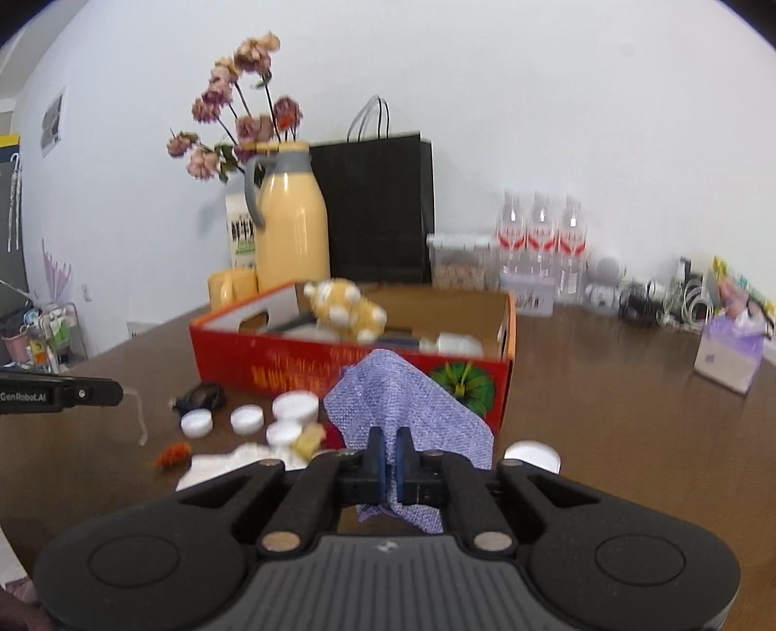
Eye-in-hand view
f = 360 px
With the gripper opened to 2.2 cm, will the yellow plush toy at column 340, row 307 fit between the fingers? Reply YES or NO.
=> NO
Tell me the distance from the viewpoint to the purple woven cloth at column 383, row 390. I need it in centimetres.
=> 16.3 cm
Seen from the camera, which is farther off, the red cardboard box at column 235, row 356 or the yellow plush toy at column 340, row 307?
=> the yellow plush toy
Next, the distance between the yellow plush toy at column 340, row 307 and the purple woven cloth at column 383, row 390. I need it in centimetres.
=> 24.0 cm
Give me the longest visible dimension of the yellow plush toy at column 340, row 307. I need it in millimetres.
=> 96 mm
